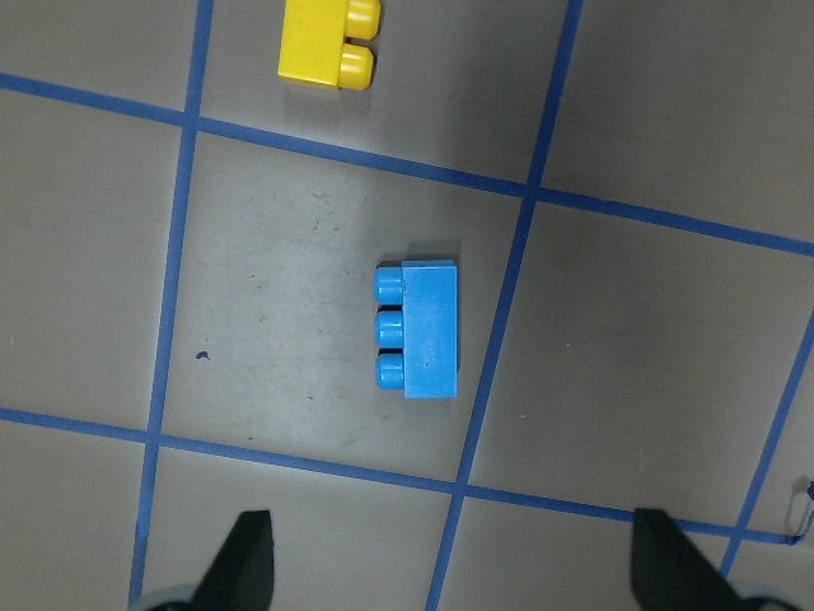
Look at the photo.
Is the blue block at (416,334) at a distance of less than 100 millimeters from the tips of the gripper fingers?
A) No
B) Yes
Answer:
A
